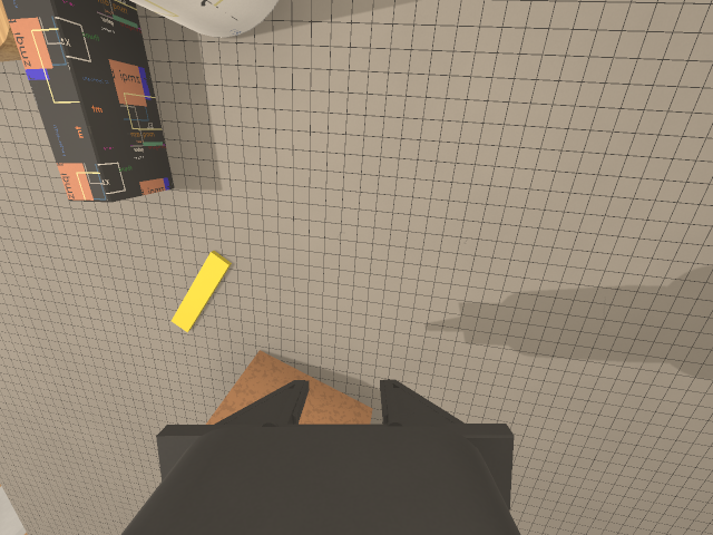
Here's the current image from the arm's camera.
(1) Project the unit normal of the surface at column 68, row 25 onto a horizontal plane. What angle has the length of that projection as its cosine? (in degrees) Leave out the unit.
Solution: 0
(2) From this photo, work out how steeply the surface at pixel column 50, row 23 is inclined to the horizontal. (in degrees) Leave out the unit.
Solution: 1
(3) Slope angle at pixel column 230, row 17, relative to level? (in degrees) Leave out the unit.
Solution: 90
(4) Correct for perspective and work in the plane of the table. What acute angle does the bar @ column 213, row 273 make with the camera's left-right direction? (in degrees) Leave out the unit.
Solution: 53
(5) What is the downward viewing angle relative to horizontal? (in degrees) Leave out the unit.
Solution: 66
